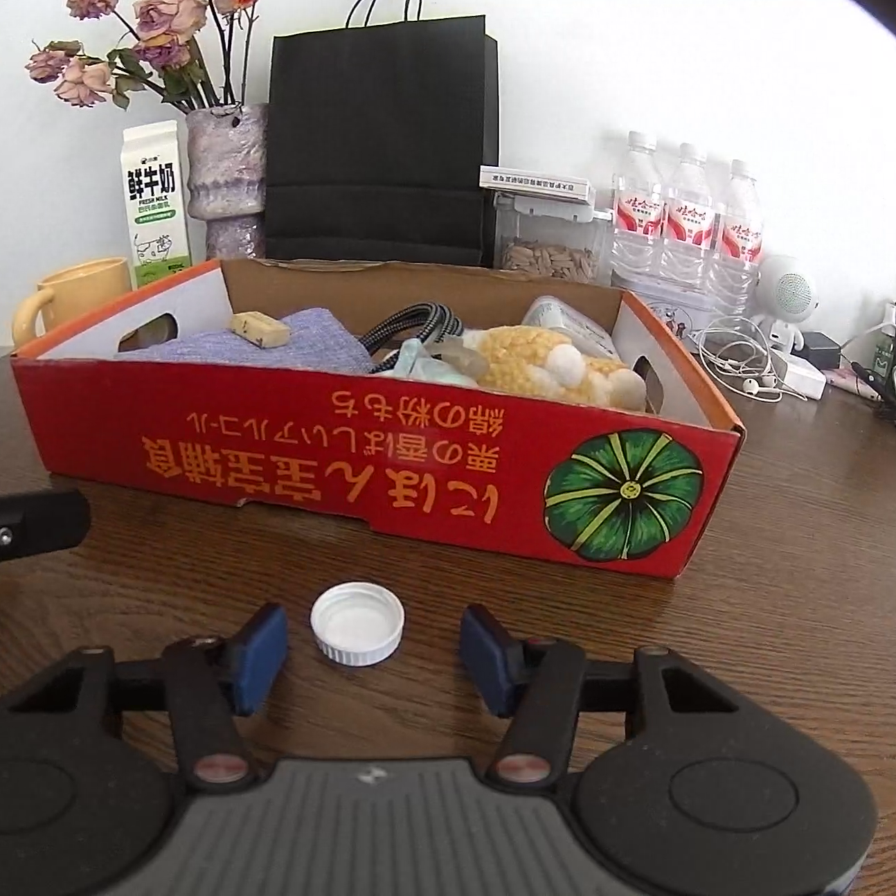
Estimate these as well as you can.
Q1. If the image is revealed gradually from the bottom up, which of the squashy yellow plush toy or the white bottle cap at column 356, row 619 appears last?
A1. The squashy yellow plush toy.

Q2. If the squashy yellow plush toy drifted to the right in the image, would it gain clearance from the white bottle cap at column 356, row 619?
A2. Yes.

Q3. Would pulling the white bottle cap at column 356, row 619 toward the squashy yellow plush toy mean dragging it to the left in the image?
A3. No.

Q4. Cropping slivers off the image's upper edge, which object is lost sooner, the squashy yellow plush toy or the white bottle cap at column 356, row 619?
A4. The squashy yellow plush toy.

